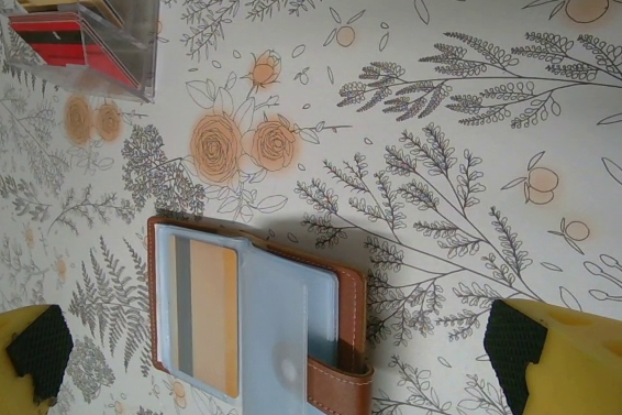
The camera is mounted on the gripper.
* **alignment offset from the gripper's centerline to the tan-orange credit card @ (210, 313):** left: 0.036 m, down: 0.110 m
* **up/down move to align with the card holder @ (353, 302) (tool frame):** down: 0.057 m
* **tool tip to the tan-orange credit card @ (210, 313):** 0.162 m
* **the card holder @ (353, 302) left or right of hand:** right
